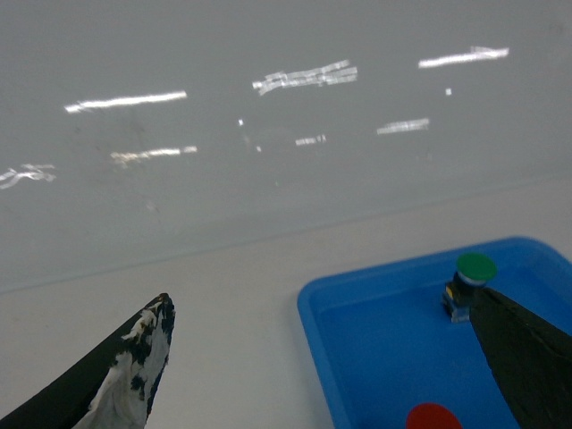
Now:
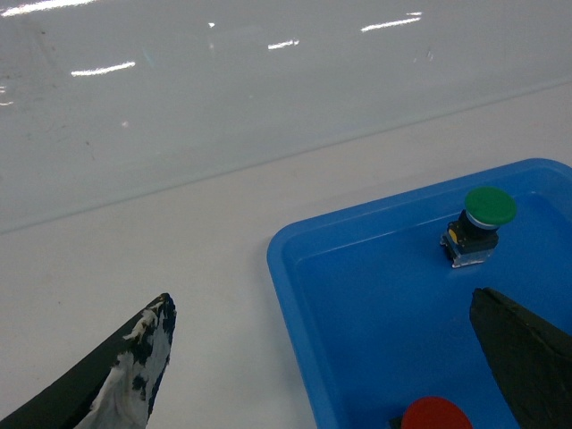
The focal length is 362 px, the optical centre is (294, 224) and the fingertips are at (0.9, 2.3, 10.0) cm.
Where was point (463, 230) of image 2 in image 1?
[457, 287]
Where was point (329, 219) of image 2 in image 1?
[348, 276]
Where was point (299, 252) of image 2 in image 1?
[323, 302]
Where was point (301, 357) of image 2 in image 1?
[325, 384]
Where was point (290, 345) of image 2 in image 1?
[316, 374]
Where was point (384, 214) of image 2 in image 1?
[393, 275]
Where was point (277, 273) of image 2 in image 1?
[305, 316]
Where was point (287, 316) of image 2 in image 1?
[313, 352]
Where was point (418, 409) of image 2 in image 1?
[418, 413]
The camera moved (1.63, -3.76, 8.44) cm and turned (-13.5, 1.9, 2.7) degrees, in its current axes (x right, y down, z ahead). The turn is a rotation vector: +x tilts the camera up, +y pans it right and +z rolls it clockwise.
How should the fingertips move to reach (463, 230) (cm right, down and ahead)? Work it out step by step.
Match in image 1: (457, 287)
Lens distortion: small
Corrected for the turn = (457, 287) rotated by (13.5, -1.9, -2.7) degrees = (442, 194)
Parallax in y = 194 - 230 = -36 px
Pixels from centre = 194 - 224 = -30 px
Depth = (focal length · move down - pixels from centre · move ahead) / parallax = (362 · (-3.76) - (-30) · 8.44) / (-36) = (-1361.12 - (-253.2)) / (-36) = -1107.92 / (-36) = 30.8 cm
Right of the camera = (x - centre x) · depth / focal length = (463 - 294) · 30.8 / 362 = 14.4 cm
Down from the camera = (y - centre y) · depth / focal length = (230 - 224) · 30.8 / 362 = 0.5 cm
Offset = (right, down, depth) - fingertips = (14.4, 0.5, 30.8) - (0.9, 2.3, 10.0) = (13.5, -1.8, 20.8) cm
Would closing now pinch that exact spot? no
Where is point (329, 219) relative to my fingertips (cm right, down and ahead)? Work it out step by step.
Match in image 1: (348, 276)
Lens distortion: small
Corrected for the turn = (348, 276) rotated by (13.5, -1.9, -2.7) degrees = (336, 188)
Parallax in y = 188 - 219 = -31 px
Pixels from centre = 188 - 224 = -36 px
Depth = (focal length · move down - pixels from centre · move ahead) / parallax = (362 · (-3.76) - (-36) · 8.44) / (-31) = (-1361.12 - (-303.84)) / (-31) = -1057.28 / (-31) = 34.1 cm
Right of the camera = (x - centre x) · depth / focal length = (329 - 294) · 34.1 / 362 = 3.3 cm
Down from the camera = (y - centre y) · depth / focal length = (219 - 224) · 34.1 / 362 = -0.5 cm
Offset = (right, down, depth) - fingertips = (3.3, -0.5, 34.1) - (0.9, 2.3, 10.0) = (2.4, -2.8, 24.1) cm
Would closing now pinch that exact spot? no
